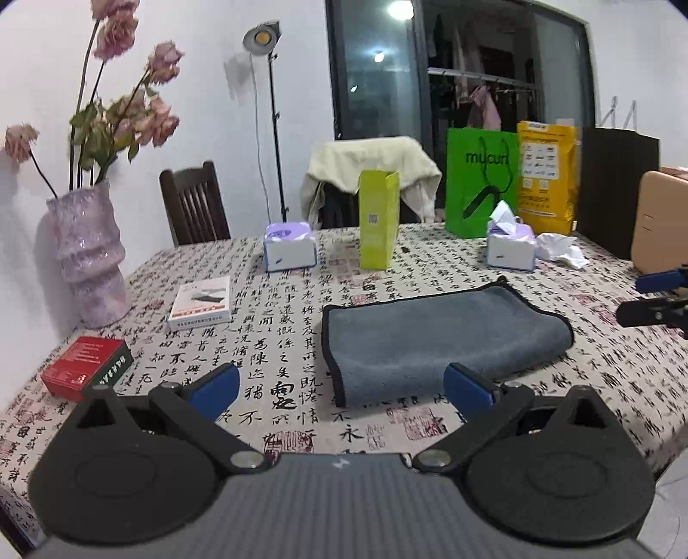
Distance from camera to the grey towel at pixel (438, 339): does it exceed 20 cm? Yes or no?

yes

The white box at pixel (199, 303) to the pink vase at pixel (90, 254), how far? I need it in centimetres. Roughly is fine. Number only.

21

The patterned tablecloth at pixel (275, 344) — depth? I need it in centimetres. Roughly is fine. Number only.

40

